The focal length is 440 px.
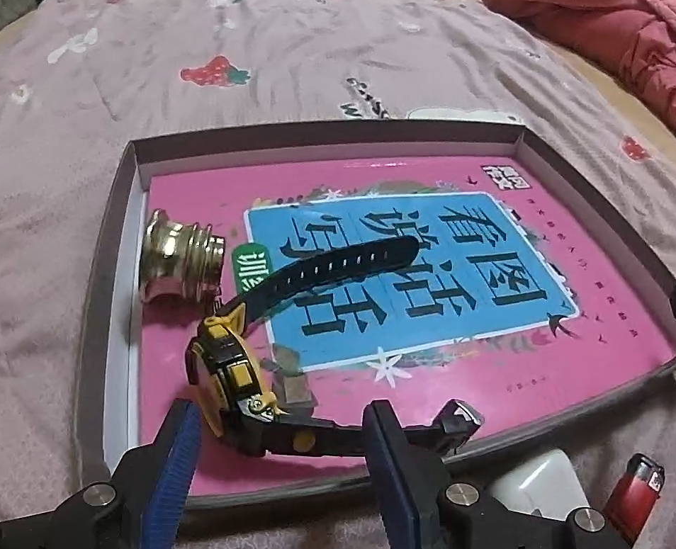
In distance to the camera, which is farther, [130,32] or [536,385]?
[130,32]

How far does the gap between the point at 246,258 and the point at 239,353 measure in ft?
0.327

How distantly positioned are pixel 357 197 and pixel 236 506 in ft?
0.656

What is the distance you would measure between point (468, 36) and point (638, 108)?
1.248 feet

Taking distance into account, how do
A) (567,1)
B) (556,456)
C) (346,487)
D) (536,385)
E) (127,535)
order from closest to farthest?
(127,535)
(346,487)
(556,456)
(536,385)
(567,1)

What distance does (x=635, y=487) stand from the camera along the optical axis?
0.151m

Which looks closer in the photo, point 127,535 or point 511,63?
point 127,535

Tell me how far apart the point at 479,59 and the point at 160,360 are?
0.542 metres

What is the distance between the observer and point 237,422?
127 millimetres

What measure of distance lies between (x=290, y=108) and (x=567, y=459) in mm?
338

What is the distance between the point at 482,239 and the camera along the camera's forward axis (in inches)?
10.08

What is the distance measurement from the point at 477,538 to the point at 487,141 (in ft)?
1.046

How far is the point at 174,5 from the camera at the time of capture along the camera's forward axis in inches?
22.49

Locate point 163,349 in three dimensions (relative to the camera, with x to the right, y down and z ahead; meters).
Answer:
(-0.075, 0.032, 0.176)

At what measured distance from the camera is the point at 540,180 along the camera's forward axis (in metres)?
0.316

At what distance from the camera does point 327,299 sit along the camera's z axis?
0.681 feet

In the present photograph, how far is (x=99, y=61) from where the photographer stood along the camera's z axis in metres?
0.409

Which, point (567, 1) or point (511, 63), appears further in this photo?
point (567, 1)

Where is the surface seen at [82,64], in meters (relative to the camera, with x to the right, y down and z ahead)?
(-0.287, -0.252, 0.403)

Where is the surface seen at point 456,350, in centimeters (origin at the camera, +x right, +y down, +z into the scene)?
(5.5, 3.4, 19.3)

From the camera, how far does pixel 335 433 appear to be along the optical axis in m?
0.132

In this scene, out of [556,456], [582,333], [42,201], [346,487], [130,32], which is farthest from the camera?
[130,32]

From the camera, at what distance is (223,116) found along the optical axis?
1.132 ft
